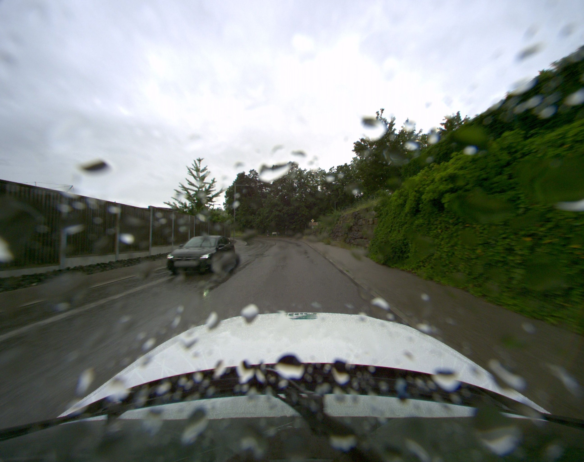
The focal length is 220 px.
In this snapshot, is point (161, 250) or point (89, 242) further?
point (161, 250)

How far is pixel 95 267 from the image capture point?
29.5 ft

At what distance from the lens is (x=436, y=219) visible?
22.8 ft

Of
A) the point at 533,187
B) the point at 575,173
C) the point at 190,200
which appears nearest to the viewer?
the point at 575,173

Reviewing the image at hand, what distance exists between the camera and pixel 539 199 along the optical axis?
410cm

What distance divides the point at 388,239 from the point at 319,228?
1026 inches

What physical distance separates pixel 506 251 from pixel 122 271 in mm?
11863

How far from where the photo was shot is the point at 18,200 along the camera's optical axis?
23.1 feet

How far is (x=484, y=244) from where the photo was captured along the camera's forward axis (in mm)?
4966

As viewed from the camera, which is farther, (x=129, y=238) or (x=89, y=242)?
(x=129, y=238)

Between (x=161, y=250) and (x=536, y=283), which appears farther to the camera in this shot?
(x=161, y=250)

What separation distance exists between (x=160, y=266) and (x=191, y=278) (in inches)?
98.6

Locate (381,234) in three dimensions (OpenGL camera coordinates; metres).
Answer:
(4.24, -0.26, -10.81)

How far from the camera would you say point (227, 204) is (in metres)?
77.5

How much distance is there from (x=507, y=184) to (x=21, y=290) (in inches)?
477

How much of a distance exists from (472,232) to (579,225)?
2062mm

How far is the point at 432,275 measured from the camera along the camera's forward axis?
20.0 ft

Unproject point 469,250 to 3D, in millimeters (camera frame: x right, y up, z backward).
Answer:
(4225, -486, -5315)

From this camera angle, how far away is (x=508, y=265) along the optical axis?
4.29 m

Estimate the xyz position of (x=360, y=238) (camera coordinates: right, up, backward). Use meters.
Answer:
(4.56, -0.62, -15.50)

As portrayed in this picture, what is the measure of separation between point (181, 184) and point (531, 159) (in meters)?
25.6

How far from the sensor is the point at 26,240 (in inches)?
286

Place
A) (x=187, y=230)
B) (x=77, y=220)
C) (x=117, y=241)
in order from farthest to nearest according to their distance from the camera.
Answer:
(x=187, y=230) > (x=117, y=241) > (x=77, y=220)
